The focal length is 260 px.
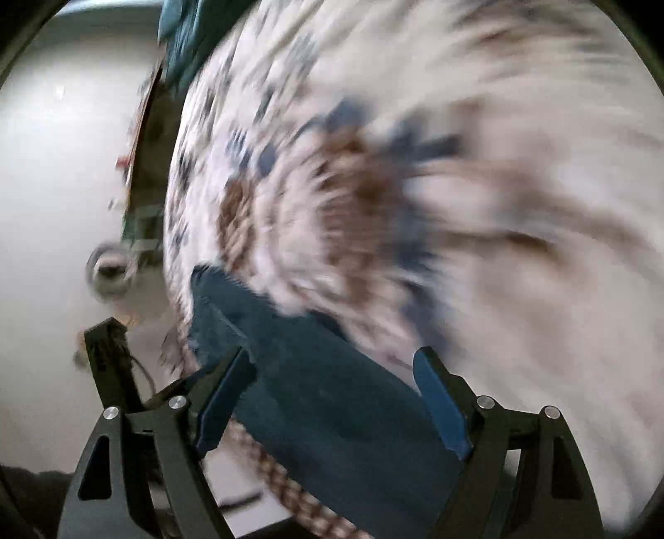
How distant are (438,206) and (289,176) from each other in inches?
5.61

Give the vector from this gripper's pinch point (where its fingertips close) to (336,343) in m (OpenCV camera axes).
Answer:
(0.004, 0.012, 0.065)

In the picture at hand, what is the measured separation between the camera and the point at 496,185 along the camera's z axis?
97mm

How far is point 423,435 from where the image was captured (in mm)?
139

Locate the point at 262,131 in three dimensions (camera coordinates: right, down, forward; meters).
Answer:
(-0.077, -0.170, 0.247)

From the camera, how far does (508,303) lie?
100 mm

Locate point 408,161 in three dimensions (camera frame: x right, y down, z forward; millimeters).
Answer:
(45, -70, 131)

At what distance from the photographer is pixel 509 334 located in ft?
0.327

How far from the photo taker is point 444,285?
125 millimetres

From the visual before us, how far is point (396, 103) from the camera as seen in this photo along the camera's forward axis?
12.9 cm

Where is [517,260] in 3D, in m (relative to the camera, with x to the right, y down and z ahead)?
(0.087, -0.010, 0.095)

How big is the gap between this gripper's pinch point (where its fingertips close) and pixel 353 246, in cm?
7.4

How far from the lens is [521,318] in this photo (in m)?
0.095

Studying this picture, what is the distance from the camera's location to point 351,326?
185mm

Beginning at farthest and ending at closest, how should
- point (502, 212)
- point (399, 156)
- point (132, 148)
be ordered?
point (132, 148) > point (399, 156) > point (502, 212)

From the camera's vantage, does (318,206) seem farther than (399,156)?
Yes

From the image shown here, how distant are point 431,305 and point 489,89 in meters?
0.127

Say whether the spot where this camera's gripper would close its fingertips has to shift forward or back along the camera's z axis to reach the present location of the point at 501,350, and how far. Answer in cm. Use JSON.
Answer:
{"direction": "back", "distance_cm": 2.6}

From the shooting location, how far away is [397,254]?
0.145 meters

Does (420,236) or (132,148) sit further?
(132,148)

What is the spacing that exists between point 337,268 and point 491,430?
0.480 ft

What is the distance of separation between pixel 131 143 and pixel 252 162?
1667 mm

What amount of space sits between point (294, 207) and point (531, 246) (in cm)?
18.1

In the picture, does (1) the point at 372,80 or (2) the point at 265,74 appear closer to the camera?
(1) the point at 372,80

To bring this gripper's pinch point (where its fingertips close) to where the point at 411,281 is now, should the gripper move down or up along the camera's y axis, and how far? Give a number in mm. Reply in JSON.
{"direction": "up", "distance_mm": 36}

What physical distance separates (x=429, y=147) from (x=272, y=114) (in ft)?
0.631

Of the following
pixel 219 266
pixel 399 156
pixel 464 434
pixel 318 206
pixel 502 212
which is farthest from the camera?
pixel 219 266
